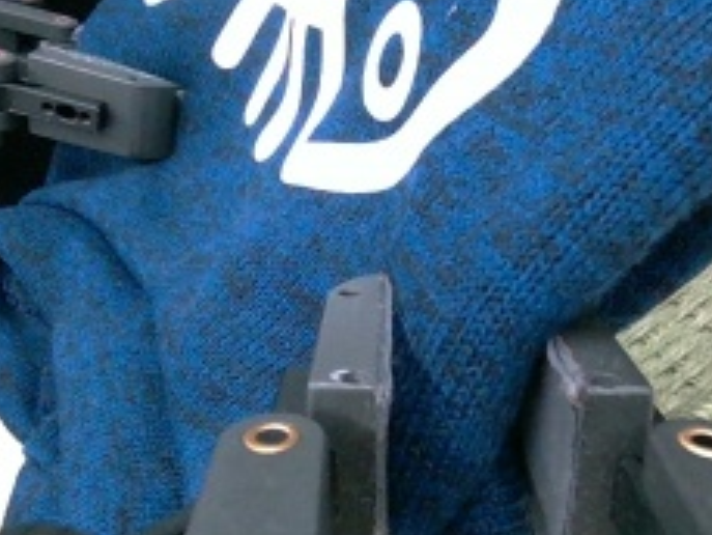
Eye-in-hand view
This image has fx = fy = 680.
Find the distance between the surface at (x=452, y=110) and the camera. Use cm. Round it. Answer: About 10 centimetres from the camera.
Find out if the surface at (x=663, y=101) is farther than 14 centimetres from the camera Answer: no
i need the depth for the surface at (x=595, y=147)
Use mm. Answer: Close to 80 millimetres.
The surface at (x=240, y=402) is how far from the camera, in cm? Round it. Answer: I'd say 12 centimetres.
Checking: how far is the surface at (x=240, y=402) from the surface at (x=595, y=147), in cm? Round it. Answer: roughly 7 centimetres
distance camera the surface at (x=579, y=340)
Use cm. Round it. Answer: Around 8 centimetres.
